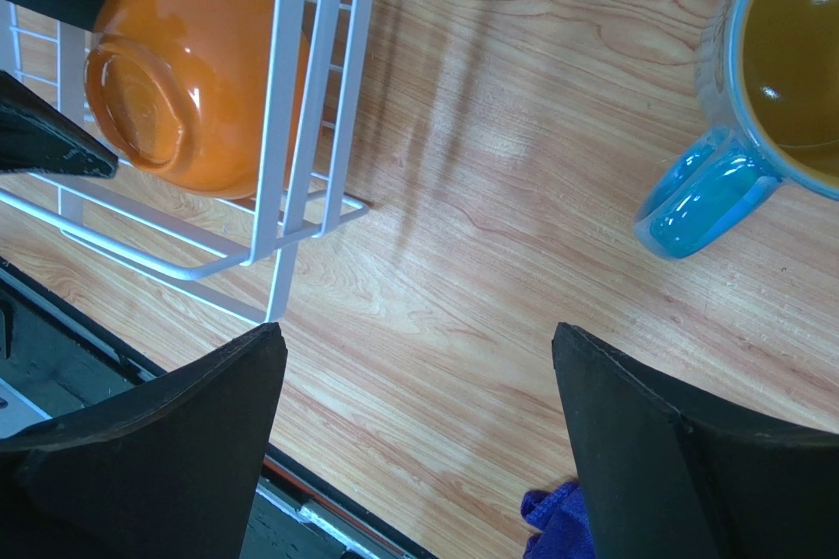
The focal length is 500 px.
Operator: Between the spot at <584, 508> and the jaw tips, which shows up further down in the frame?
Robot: the spot at <584, 508>
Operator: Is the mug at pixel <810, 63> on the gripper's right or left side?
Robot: right
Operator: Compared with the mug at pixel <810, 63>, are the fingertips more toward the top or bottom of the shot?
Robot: bottom
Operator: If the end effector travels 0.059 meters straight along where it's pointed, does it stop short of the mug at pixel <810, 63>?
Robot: yes
